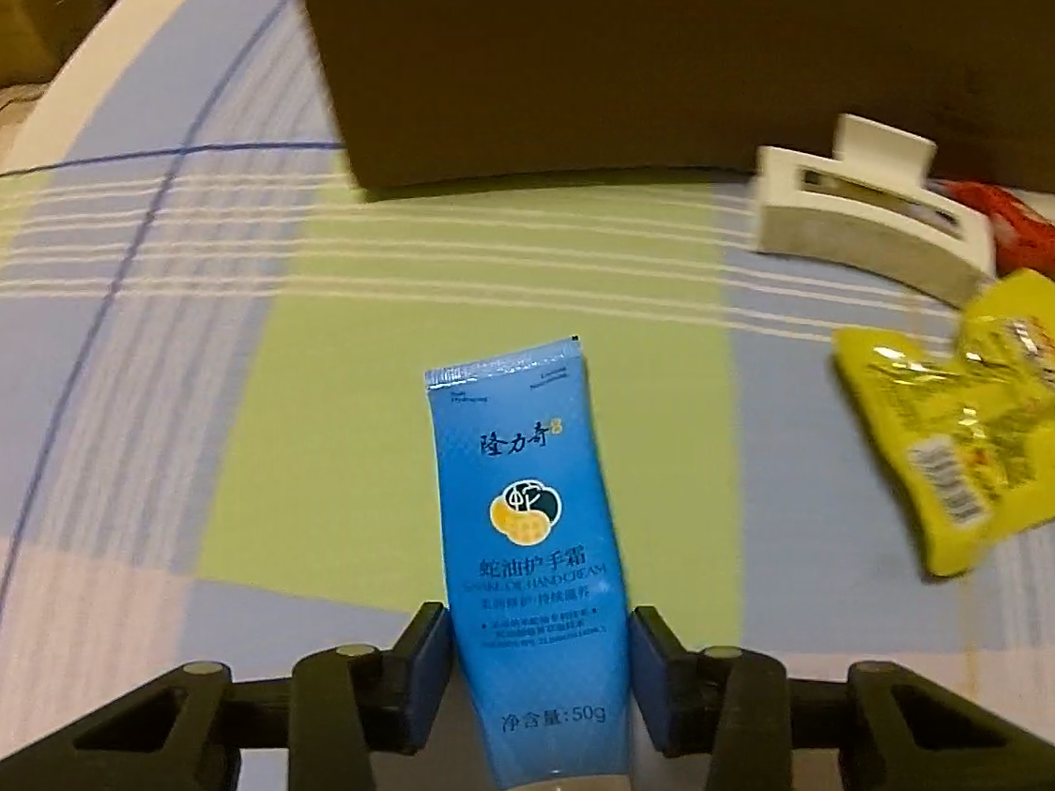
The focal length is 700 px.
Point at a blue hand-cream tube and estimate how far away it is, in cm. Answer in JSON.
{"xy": [529, 552], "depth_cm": 16.1}
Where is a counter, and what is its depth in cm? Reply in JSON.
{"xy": [204, 326], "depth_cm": 21.6}
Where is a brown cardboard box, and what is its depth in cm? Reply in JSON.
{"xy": [710, 36], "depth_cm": 18.3}
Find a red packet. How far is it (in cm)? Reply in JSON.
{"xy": [1020, 232], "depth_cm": 21.0}
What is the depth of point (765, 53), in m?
0.19
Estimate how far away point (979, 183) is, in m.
0.24
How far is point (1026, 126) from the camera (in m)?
0.21
